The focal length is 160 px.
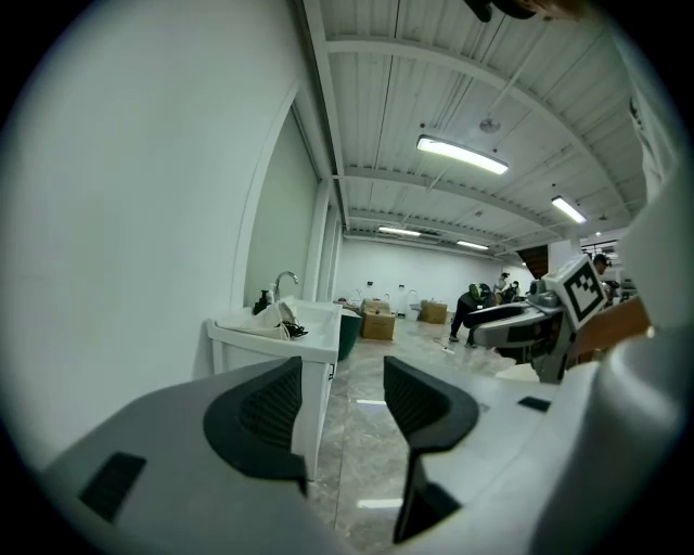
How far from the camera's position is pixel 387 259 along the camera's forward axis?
4932 millimetres

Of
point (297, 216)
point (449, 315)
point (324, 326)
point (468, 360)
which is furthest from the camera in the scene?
point (449, 315)

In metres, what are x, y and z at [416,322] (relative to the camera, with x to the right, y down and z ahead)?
(2.215, 1.413, 4.801)

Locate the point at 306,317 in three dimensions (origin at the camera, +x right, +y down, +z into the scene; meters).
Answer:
(-0.335, 0.332, 1.330)

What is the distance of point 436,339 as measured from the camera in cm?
323.6

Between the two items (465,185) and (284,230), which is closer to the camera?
(284,230)

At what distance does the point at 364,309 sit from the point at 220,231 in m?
3.037

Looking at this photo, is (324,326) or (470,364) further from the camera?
(470,364)

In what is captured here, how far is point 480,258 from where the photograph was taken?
4.736 m

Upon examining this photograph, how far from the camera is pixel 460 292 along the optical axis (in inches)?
188.28

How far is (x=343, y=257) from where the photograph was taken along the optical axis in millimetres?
5005

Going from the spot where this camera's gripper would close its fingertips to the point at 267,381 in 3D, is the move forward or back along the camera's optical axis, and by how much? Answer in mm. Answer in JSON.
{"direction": "back", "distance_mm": 32}

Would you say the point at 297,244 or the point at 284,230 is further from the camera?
the point at 297,244

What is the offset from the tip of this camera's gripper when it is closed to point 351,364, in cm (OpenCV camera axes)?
(6.4, 107.1, 184.7)

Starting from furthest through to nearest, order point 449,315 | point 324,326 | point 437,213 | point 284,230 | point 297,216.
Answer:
point 449,315, point 437,213, point 297,216, point 284,230, point 324,326

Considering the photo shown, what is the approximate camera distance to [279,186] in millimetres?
1265

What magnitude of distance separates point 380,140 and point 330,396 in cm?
308.5

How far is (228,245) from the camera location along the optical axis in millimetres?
629

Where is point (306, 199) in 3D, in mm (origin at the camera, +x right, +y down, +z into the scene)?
(-536, -1044, 2044)

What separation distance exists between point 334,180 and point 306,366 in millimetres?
3090

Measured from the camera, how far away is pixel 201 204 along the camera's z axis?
447mm

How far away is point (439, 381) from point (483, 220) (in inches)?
201.98

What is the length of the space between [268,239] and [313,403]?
3.901 feet

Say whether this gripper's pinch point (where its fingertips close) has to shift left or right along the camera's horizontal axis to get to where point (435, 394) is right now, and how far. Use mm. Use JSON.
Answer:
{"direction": "right", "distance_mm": 33}

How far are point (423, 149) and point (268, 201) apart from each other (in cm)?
176.4

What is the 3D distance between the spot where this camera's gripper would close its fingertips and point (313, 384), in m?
0.549

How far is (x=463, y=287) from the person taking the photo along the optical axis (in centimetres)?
477.4
